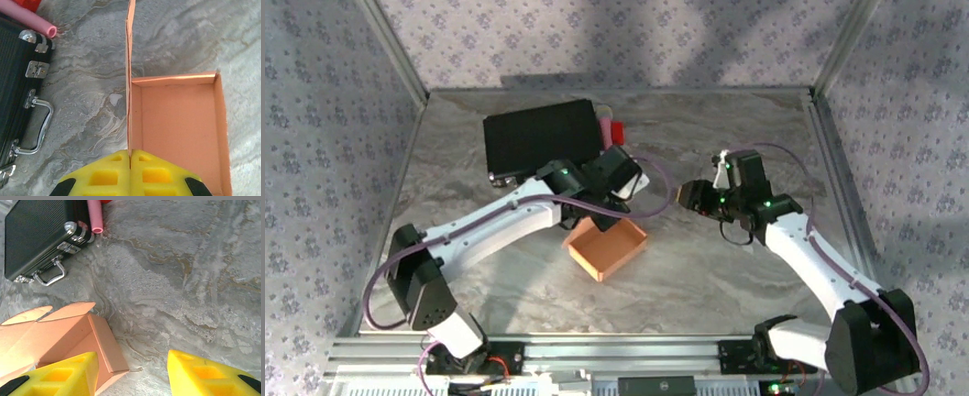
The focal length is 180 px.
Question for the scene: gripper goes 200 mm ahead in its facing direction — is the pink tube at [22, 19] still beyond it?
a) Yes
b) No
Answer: a)
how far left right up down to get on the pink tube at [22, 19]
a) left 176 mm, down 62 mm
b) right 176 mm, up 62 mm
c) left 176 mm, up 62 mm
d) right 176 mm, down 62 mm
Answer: c)
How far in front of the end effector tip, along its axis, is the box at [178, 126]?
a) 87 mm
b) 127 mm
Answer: b)
